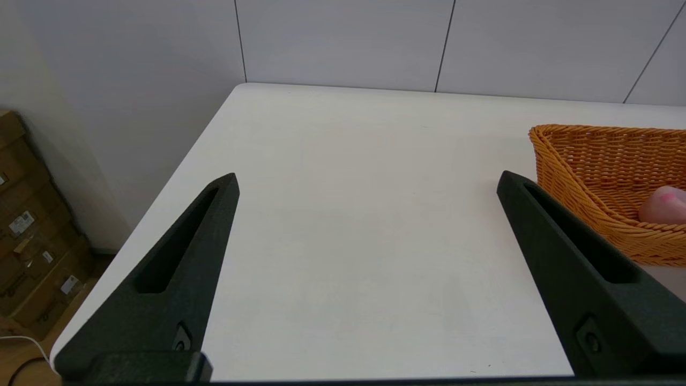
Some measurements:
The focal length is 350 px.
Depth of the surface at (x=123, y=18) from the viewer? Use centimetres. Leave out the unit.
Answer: 62.0
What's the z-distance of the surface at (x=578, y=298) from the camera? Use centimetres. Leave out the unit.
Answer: 8.2
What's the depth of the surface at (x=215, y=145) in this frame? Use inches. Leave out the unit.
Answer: 20.2
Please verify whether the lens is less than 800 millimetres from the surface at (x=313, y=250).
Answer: yes
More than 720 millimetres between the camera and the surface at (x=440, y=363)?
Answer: no
